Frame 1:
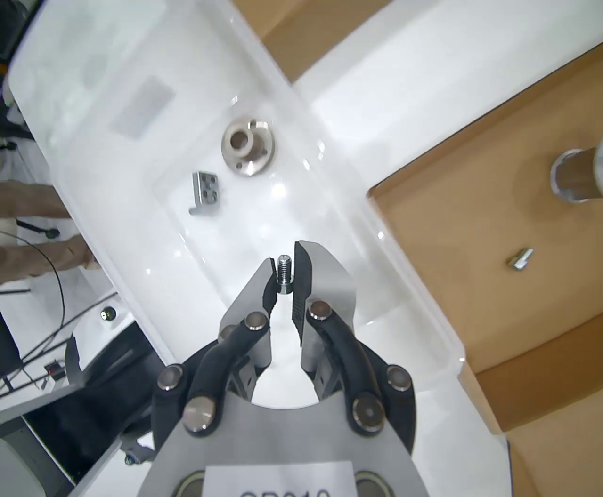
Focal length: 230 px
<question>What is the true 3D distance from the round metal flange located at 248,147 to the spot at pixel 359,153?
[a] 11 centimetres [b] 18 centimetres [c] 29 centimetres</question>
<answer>a</answer>
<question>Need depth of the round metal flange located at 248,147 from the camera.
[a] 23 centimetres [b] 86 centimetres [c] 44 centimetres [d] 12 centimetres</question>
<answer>a</answer>
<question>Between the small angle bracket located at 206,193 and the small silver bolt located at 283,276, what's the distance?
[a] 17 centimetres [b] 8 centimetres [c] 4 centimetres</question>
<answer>a</answer>
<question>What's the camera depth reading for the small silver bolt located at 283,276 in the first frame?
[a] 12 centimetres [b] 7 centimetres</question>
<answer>a</answer>
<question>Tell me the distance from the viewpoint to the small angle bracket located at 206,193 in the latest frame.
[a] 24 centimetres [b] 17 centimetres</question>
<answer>a</answer>
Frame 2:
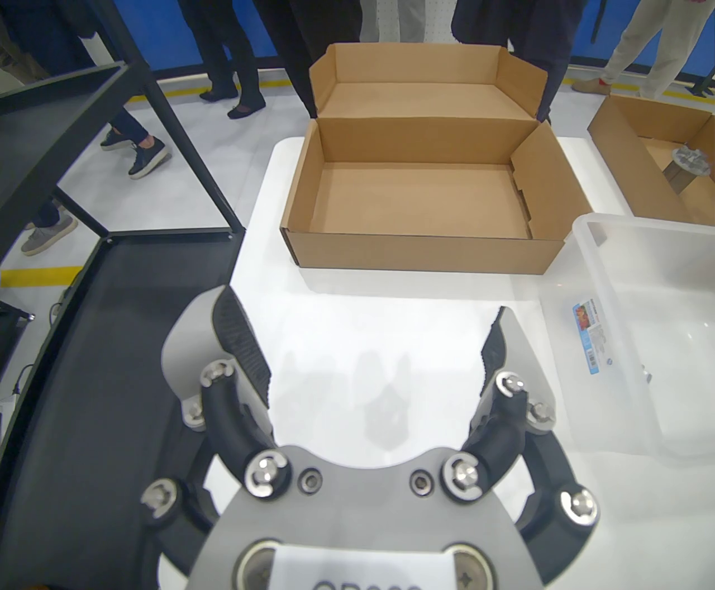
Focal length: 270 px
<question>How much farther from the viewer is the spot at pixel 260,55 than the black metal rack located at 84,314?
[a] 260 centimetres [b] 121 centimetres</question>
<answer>b</answer>
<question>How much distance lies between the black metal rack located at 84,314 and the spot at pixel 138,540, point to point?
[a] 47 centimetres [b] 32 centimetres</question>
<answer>a</answer>
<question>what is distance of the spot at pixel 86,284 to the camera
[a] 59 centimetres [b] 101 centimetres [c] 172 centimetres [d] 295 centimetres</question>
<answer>a</answer>
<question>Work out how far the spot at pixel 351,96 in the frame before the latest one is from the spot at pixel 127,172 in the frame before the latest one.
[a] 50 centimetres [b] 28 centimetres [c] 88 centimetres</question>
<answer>b</answer>
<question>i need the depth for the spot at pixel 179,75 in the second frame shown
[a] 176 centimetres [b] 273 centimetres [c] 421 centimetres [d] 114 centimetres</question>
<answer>a</answer>
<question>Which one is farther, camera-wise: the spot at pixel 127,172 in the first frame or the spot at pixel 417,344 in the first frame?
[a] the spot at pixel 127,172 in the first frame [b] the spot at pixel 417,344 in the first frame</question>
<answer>a</answer>
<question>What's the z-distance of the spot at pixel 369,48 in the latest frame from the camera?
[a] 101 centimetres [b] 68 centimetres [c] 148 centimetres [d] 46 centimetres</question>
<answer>d</answer>
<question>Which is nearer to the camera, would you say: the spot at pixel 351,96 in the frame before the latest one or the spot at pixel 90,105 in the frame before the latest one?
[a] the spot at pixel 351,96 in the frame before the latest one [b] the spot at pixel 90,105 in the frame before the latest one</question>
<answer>a</answer>
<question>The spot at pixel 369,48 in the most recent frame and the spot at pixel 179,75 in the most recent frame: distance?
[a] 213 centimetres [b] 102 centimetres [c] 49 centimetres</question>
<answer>a</answer>
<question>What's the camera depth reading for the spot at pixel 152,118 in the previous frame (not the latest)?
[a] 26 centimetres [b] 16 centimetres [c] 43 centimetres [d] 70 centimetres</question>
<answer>a</answer>
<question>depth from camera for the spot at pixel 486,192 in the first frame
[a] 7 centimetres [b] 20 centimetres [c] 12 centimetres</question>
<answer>b</answer>
